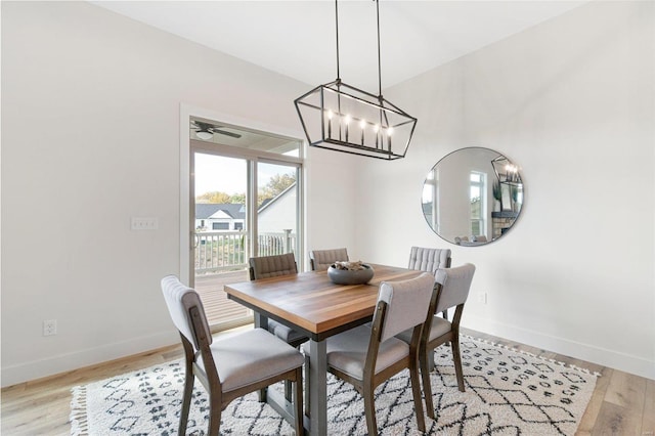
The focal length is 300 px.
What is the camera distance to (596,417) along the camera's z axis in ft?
5.99

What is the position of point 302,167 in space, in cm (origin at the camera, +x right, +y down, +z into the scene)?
(-34, -69, 409)

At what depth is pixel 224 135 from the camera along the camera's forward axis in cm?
338

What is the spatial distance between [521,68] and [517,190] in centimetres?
122

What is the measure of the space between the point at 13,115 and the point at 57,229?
34.7 inches

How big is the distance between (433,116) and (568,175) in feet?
5.17

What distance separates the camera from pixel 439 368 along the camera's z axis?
2.39m

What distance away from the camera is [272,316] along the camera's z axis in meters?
1.69

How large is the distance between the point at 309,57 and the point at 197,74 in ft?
4.03

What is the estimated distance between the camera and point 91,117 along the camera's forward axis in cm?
252

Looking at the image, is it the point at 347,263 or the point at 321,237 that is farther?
the point at 321,237

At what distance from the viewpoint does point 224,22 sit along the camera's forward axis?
2.79m

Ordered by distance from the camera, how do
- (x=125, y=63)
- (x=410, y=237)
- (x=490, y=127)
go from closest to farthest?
(x=125, y=63), (x=490, y=127), (x=410, y=237)

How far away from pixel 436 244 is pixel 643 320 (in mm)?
1795

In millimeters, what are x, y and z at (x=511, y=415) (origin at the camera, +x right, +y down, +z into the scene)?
(1115, 1196, 1830)

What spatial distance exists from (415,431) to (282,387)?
36.9 inches

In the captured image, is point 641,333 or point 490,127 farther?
point 490,127

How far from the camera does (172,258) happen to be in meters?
2.93

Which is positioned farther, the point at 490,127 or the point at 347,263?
the point at 490,127

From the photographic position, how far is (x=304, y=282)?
2.22 m

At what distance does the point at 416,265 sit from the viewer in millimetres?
3105

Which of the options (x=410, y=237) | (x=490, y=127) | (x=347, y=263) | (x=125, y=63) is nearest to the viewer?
(x=347, y=263)

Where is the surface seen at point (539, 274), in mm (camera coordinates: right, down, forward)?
(2021, 541, 2869)
